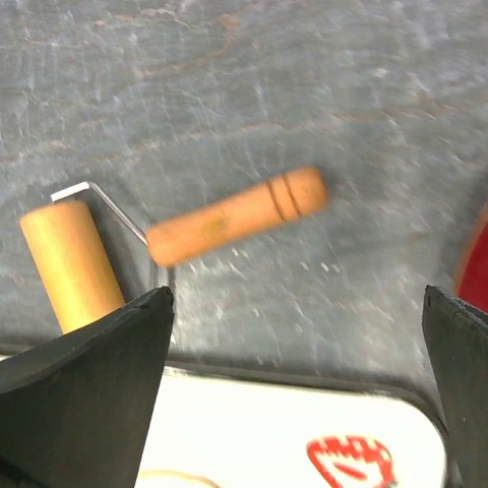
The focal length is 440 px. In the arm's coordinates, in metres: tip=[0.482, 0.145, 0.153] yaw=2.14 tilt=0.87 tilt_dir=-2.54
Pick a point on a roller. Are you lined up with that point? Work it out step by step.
Roller: at (59, 228)
Where the gripper would land if lowered straight down: (308, 268)
Offset right in the image ≈ -0.149 m
Offset up in the image ≈ 0.027 m
Image right, in the arm's axes = (cos(yaw), sin(yaw)) = (cos(2.14), sin(2.14)) = (-0.539, 0.842)
Image up, in the arm's axes = (-sin(yaw), cos(yaw)) = (-0.842, -0.539)
Move = offset right × image right + offset up × image up = -0.149 × (-0.539, 0.842) + 0.027 × (-0.842, -0.539) = (0.058, -0.140) m
Goal = tip + move = (0.482, 0.145) + (0.058, -0.140) = (0.540, 0.005) m
Distance to move = √(0.058² + (-0.140)²) = 0.152 m
Lined up (within 0.02 m)? 0.152 ≥ 0.02, so no
